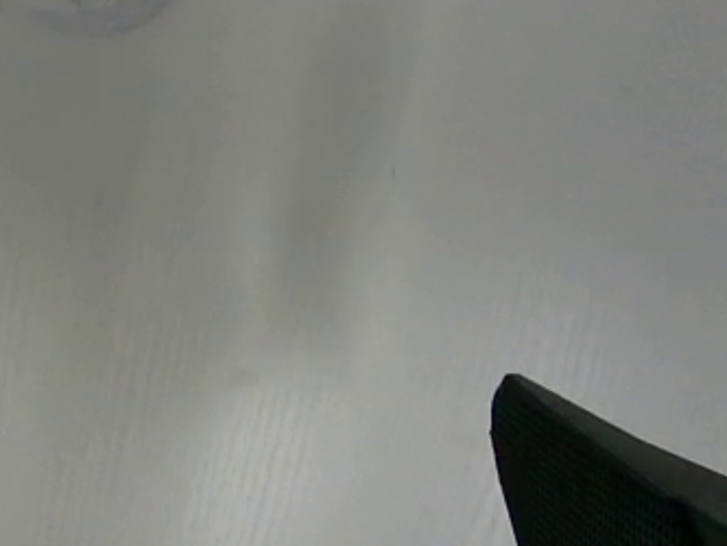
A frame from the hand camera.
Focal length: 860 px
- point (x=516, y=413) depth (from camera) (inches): 5.5
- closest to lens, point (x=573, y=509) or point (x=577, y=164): point (x=573, y=509)
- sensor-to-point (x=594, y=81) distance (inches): 13.5
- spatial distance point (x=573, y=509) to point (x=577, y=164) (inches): 9.7
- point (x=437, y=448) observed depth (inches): 13.5
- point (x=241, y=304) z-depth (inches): 12.8
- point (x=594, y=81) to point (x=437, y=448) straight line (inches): 6.1
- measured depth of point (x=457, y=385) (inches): 13.5
